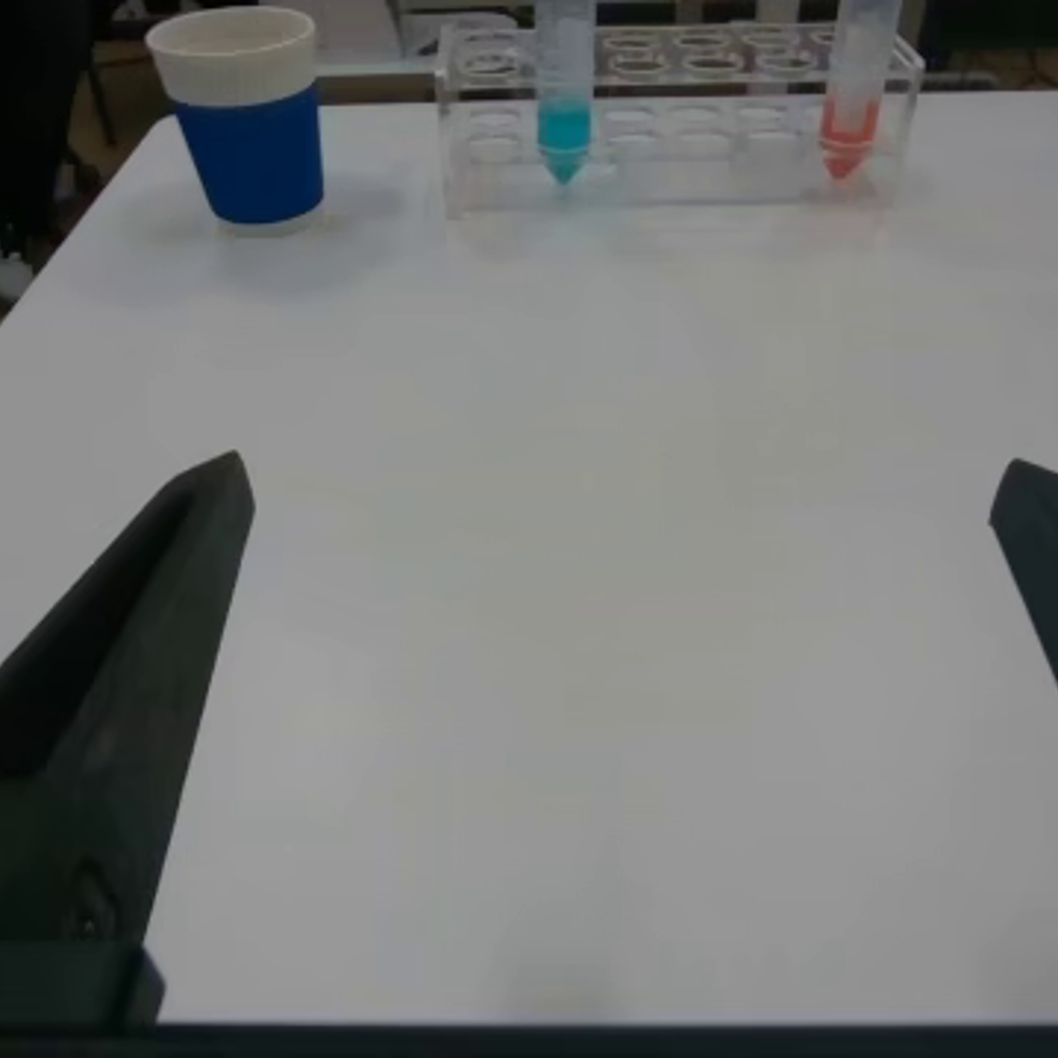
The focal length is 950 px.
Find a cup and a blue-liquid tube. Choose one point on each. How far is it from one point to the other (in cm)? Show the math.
Cup: pixel (265, 160), depth ≈ 45.2 cm
Blue-liquid tube: pixel (568, 74), depth ≈ 45.6 cm
Difference in the image plane ≈ 15.1 cm
Depth difference = 45.6 − 45.2 = 0.4 cm
Distance = √(difference in the image plane² + depth difference²) = √(15.1² + 0.4²) = 15.1 cm
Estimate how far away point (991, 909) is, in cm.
22.8
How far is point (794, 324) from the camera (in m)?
0.418
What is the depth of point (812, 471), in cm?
34.5
